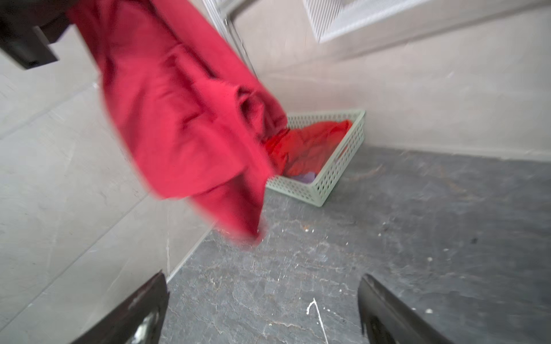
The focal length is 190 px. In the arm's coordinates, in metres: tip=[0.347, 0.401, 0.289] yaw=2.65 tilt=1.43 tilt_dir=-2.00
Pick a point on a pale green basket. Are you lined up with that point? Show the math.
Pale green basket: at (337, 175)
Going straight down, the gripper lands: below the image
Gap right in the image: about 0.086 m
Gap up in the image: about 0.318 m
Image right, in the arm's axes = (cos(yaw), sin(yaw)) = (cos(2.65), sin(2.65)) = (-0.882, 0.472)
Image up, in the arm's axes = (-sin(yaw), cos(yaw)) = (-0.472, -0.882)
Move = gap right * image right + gap up * image up = 0.086 * (-0.882, 0.472) + 0.318 * (-0.472, -0.882) = (-0.226, -0.240) m
New position = tip + move = (0.347, 0.401) + (-0.226, -0.240) = (0.121, 0.161) m
Distance to move = sqrt((-0.226)^2 + (-0.240)^2) = 0.330 m
Lined up (within 0.02 m)? 0.330 >= 0.02, so no
